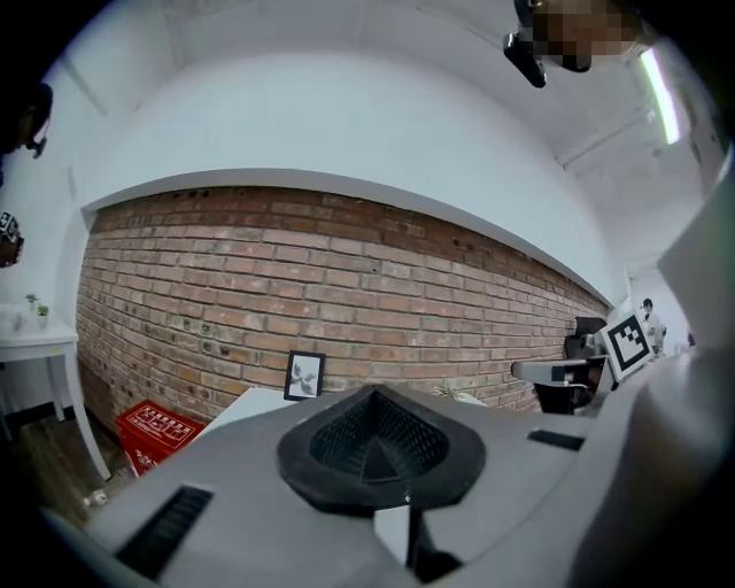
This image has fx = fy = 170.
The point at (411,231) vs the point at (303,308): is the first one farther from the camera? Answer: yes
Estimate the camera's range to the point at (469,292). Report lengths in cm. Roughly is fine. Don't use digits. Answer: sixty-five centimetres
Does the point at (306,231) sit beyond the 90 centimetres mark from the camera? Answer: no
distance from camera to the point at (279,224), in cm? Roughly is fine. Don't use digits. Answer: fifty-three centimetres
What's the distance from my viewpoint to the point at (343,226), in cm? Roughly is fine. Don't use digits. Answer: fifty-eight centimetres
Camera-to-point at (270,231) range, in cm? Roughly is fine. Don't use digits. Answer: fifty-two centimetres
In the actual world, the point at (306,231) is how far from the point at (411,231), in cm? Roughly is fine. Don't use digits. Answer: thirty-nine centimetres
